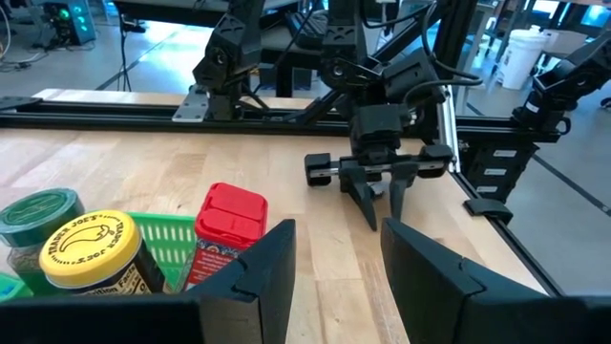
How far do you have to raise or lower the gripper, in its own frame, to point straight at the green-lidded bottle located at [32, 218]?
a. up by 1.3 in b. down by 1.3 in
b

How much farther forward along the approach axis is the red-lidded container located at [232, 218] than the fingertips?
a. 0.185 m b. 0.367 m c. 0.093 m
c

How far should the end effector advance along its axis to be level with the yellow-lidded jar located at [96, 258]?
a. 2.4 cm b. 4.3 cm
b

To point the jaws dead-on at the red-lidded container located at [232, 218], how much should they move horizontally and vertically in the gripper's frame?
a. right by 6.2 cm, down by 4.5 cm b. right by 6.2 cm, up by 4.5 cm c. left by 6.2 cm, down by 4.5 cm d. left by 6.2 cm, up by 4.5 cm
c

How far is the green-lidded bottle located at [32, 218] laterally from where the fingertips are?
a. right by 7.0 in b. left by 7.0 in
b

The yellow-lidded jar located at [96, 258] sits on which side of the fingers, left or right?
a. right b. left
b

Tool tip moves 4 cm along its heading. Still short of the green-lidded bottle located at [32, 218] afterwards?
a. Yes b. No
a

